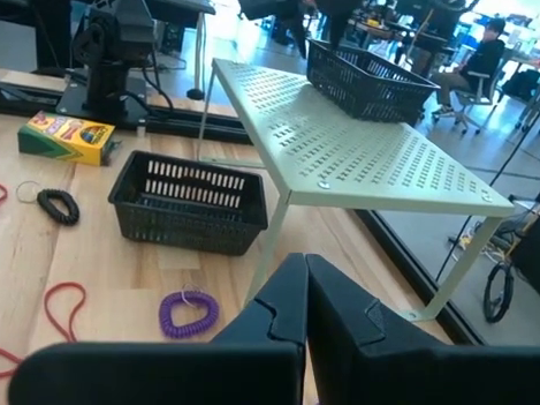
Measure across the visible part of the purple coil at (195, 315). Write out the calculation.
Physical span ~ 5.0 cm
Edges: (159, 315), (218, 315)
Apparent span = 218 - 159 = 59 px
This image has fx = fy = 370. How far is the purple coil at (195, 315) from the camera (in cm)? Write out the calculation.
Depth = focal length * physical span / apparent span = 370 * 5.0 / 59 = 31.4 cm
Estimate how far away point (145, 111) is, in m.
0.597
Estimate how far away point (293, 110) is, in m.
0.400
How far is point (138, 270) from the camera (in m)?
0.355
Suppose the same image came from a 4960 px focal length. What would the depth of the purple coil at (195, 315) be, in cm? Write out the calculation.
Depth = focal length * physical span / apparent span = 4960 * 5.0 / 59 = 420.3 cm
